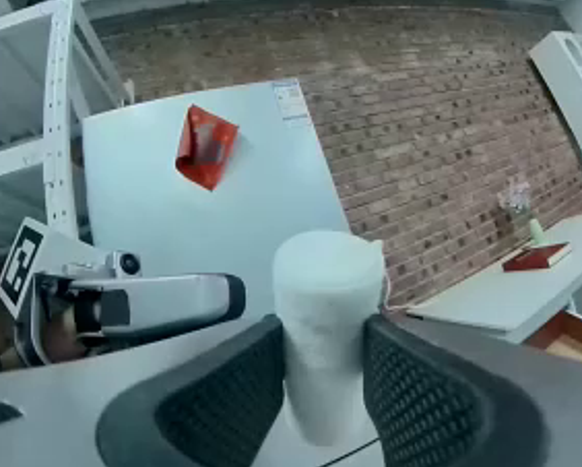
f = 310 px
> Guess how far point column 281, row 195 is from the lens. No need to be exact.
Around 70 centimeters.
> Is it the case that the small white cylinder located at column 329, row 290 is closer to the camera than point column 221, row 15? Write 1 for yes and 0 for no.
1
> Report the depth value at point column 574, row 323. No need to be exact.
Around 87 centimeters.
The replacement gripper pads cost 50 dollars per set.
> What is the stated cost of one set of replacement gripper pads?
50 dollars
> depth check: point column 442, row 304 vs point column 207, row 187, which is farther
Point column 442, row 304.
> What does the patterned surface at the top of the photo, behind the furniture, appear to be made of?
Brick
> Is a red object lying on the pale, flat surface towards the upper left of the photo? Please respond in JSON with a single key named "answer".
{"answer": "yes"}
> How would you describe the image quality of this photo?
The image is somewhat soft and blurry, with limited fine detail.
